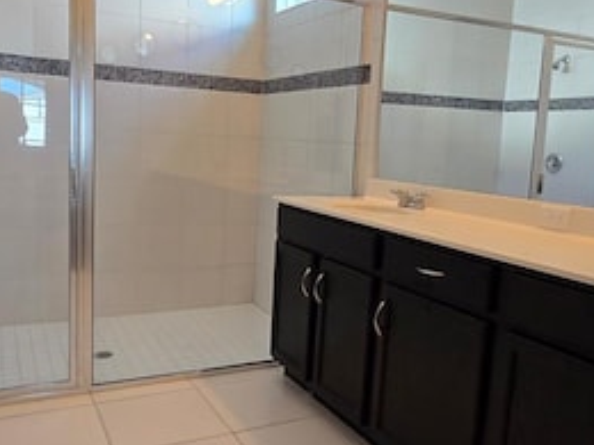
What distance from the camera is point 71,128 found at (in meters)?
2.52

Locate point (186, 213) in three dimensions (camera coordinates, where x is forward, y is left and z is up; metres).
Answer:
(3.47, 0.67, 0.06)

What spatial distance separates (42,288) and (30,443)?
1.04 meters

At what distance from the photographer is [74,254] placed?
257 centimetres

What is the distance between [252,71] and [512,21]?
1.83 m

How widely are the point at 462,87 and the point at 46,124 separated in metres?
1.97

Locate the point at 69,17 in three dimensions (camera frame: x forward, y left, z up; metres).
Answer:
(2.42, 0.97, 0.87)

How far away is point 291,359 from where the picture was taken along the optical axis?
2539mm

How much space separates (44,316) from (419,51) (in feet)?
7.33

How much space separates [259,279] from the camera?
365 cm

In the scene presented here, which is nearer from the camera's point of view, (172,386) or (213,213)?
(172,386)

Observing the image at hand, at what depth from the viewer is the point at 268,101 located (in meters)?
3.60

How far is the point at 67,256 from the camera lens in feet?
8.81

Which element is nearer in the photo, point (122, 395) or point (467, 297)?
point (467, 297)

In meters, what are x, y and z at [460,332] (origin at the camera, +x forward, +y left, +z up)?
(1.64, -0.46, -0.31)

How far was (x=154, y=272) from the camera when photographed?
11.2 ft

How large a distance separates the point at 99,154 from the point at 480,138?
2.03 meters

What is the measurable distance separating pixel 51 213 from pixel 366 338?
1.70 meters

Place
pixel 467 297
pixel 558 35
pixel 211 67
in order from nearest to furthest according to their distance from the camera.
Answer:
pixel 467 297 → pixel 558 35 → pixel 211 67

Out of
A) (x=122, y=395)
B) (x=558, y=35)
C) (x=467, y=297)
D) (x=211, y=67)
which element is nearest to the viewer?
(x=467, y=297)

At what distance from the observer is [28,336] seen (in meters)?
2.85

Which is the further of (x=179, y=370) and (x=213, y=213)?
(x=213, y=213)

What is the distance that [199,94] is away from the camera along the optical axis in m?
3.44
